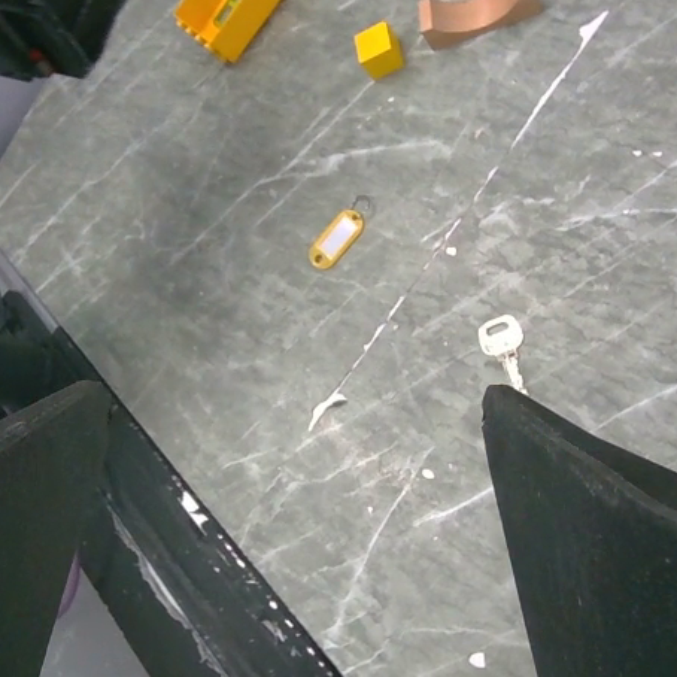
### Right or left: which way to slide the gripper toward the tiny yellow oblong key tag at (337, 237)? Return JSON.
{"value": "right"}

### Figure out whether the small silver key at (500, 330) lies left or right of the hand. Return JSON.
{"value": "right"}

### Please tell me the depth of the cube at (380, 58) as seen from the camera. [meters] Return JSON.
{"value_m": 0.457}

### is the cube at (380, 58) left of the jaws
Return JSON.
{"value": false}

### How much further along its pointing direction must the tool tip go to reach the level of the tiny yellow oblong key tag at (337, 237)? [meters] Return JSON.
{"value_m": 0.263}

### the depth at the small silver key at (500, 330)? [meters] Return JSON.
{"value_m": 0.396}

